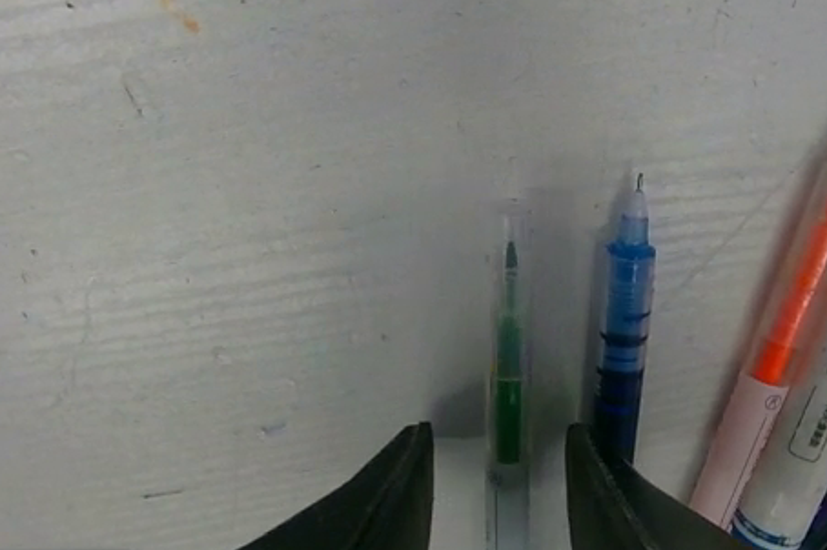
[request] What's the distance from the claw tips to the blue pen at [629, 254]?
A. 4.3 centimeters
B. 2.4 centimeters
[reply] A
[request] How far off is the green pen at [509, 476] from the hand's fingertips?
[reply] 1.8 centimeters.
